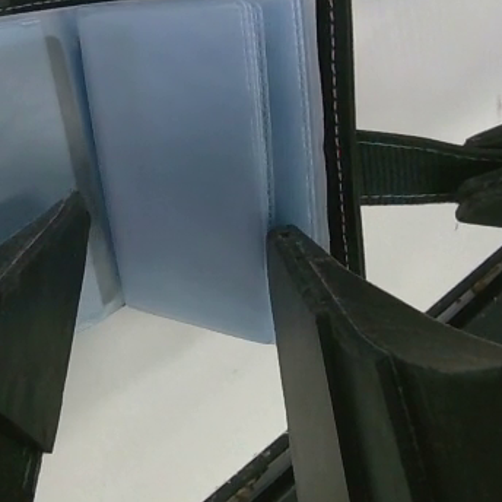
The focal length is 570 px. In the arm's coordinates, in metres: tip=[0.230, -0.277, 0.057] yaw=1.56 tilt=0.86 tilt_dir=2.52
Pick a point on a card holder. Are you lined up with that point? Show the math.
Card holder: pixel (196, 126)
Spot straight below the gripper: (144, 220)
Error right in the image ≈ 0.007 m
Error up in the image ≈ 0.029 m
Image right, in the arm's axes = (cos(yaw), sin(yaw)) = (cos(1.56), sin(1.56)) = (0.011, 1.000)
Image up, in the arm's axes = (-sin(yaw), cos(yaw)) = (-1.000, 0.011)
Move = error right * image right + error up * image up = 0.007 * (0.011, 1.000) + 0.029 * (-1.000, 0.011) = (-0.029, 0.007) m
New position = tip + move = (0.230, -0.277) + (-0.029, 0.007) = (0.201, -0.270) m
Distance to move = sqrt((-0.029)^2 + 0.007^2) = 0.030 m
Lined up (within 0.02 m)? 0.030 >= 0.02, so no
